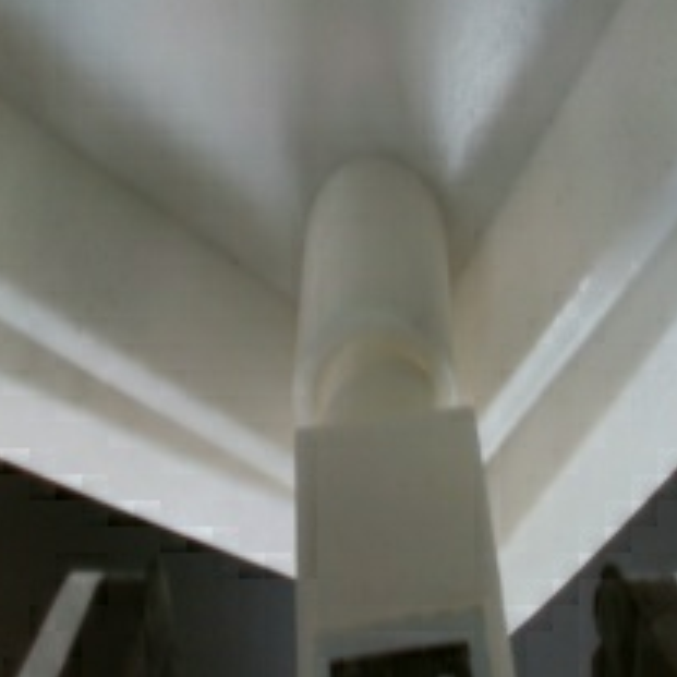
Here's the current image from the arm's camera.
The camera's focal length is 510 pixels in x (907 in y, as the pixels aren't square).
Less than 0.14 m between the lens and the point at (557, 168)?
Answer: yes
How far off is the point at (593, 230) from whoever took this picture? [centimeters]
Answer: 9.6 cm
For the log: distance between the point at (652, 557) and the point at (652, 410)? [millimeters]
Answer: 99 mm
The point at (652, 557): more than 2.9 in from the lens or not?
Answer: yes
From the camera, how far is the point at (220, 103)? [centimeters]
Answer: 10.7 cm
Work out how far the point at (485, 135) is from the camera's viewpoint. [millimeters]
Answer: 106 mm
